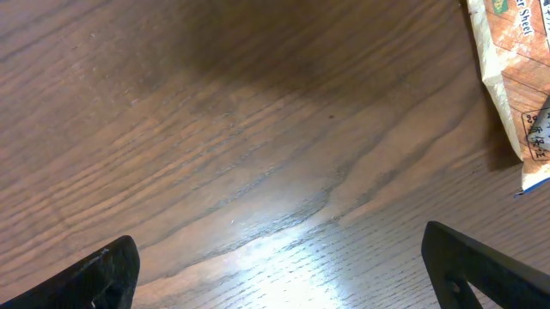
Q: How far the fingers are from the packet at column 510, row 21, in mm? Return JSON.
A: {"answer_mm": 170}
